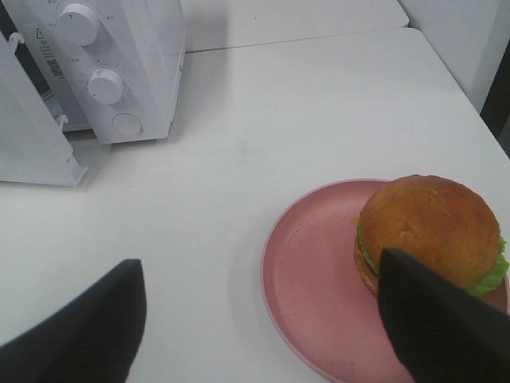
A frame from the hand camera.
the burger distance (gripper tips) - 21.8 centimetres.
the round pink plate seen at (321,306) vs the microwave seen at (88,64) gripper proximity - The round pink plate.
